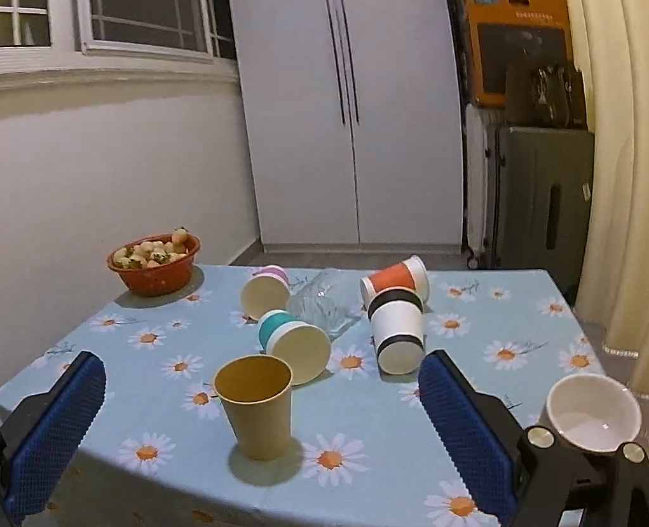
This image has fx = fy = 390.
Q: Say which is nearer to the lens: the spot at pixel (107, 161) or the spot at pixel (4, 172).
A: the spot at pixel (4, 172)
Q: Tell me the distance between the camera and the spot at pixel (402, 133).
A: 1.66 m
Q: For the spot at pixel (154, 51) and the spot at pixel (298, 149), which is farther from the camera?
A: the spot at pixel (298, 149)
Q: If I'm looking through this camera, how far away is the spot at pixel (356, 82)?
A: 1.61 m
